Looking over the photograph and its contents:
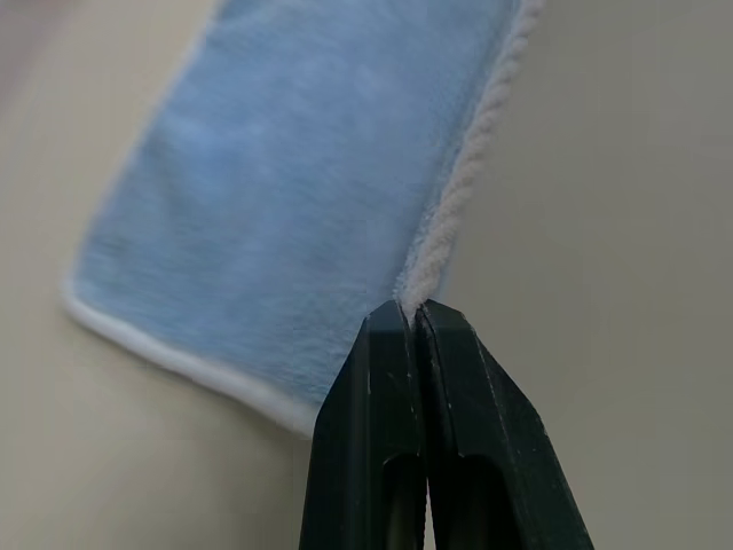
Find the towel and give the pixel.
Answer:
(298,195)

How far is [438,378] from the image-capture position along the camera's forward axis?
0.221 ft

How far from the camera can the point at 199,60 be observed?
0.240 meters

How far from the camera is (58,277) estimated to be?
0.701 feet

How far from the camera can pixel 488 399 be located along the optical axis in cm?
6.5

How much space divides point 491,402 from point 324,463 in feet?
0.081

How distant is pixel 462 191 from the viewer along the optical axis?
105mm

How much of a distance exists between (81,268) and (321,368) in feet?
0.499

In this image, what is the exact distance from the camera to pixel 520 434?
6.1 cm

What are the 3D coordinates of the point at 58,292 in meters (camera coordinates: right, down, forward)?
(-0.143, 0.008, 0.209)

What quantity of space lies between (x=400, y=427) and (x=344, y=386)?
12mm

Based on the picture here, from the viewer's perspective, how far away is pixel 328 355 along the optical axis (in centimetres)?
11.4

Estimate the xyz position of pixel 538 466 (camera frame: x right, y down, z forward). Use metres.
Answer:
(0.022, 0.025, 0.058)

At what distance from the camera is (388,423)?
0.060 m
